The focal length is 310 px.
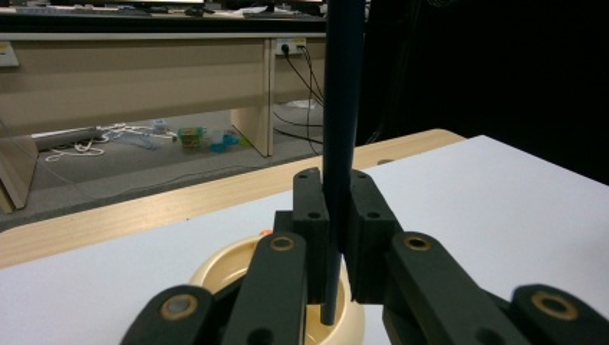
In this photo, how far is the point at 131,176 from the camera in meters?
1.622

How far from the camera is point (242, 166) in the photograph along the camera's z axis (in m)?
1.794

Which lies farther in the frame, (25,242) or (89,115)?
(89,115)

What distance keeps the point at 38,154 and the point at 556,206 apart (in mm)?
2241

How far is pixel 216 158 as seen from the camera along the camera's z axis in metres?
1.834

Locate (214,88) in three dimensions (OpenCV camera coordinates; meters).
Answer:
(-0.432, -0.406, 1.497)

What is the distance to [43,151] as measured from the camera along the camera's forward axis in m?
1.754

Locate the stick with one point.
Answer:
(338, 130)

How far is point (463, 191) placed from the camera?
1.487 ft

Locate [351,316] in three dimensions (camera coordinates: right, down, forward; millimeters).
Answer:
(24, 74, 161)

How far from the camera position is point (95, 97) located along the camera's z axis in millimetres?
1277

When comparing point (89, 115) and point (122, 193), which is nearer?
point (89, 115)

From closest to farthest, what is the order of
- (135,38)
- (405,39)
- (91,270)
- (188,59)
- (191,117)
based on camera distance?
(91,270), (135,38), (405,39), (188,59), (191,117)

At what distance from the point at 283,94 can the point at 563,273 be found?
1496 mm

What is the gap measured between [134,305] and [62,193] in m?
1.555

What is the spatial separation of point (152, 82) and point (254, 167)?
26.75 inches

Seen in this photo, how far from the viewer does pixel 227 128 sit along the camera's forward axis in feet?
6.976

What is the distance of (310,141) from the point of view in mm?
2057
